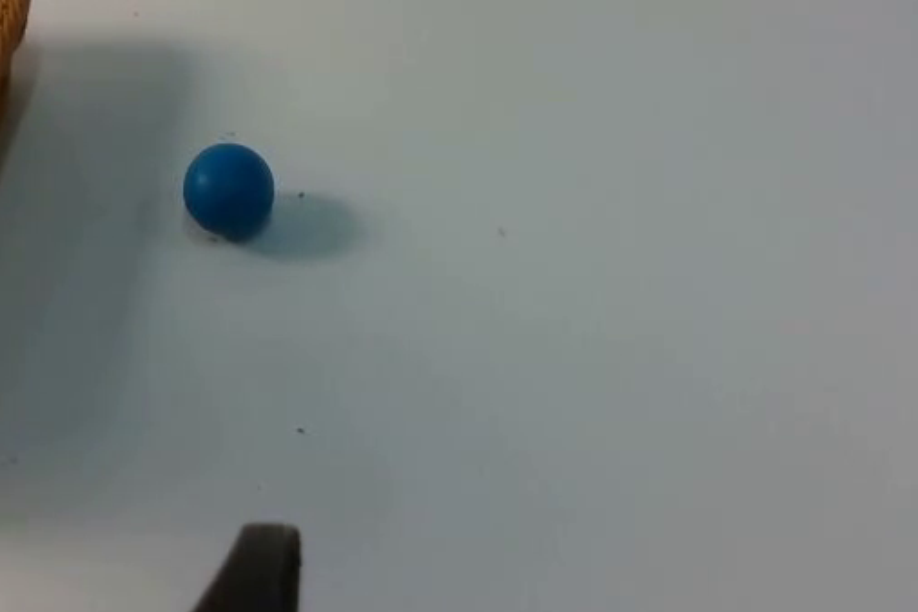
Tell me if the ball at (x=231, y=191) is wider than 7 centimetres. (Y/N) N
